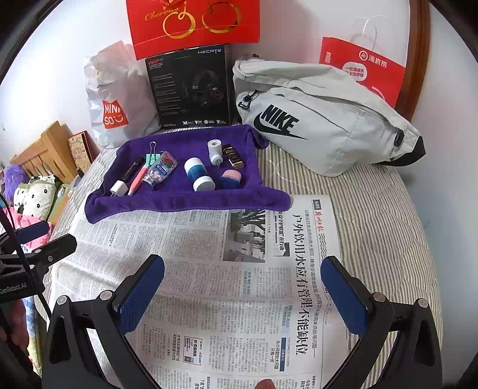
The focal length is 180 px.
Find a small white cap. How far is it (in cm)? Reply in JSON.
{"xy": [205, 184], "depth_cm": 30.1}
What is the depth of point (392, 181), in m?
0.35
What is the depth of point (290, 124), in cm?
33.1
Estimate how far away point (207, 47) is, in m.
0.30
